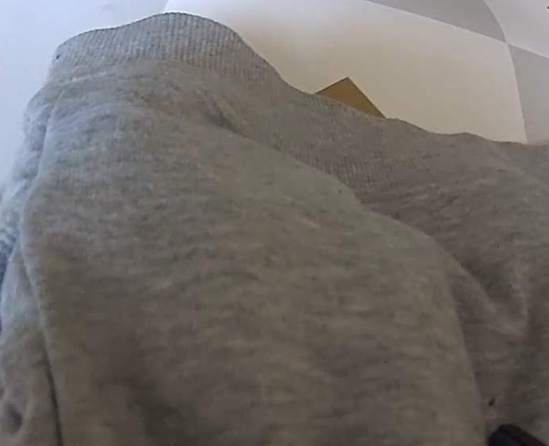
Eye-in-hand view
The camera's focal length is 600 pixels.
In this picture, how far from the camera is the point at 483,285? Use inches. about 6.0 inches
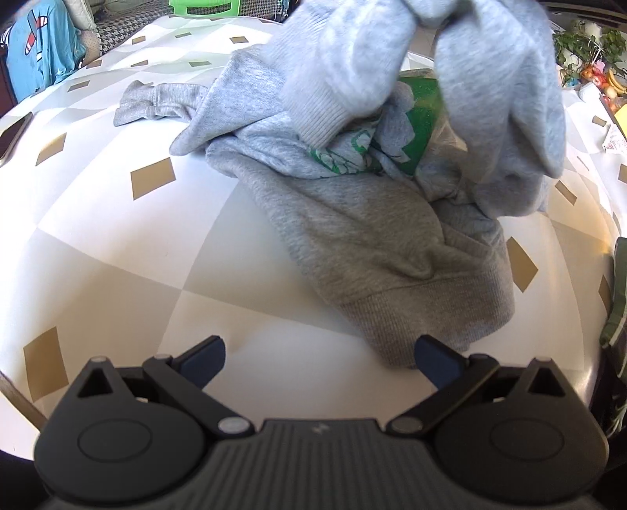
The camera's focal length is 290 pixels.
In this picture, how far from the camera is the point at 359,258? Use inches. about 6.7 inches
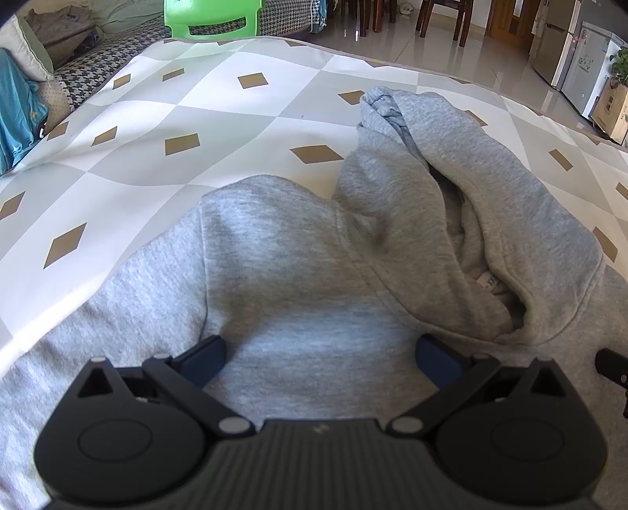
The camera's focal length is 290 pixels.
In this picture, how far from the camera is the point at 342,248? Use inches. about 5.4 inches
